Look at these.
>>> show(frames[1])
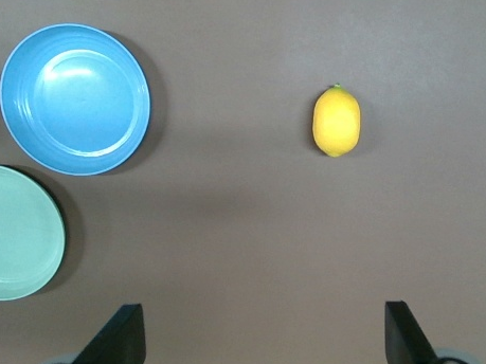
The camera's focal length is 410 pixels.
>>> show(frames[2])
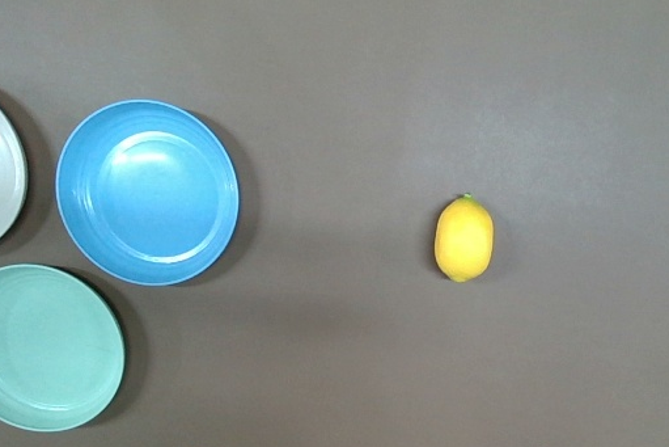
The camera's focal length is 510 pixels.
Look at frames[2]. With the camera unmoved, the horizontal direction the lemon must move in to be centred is left.
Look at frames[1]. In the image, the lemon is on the right.
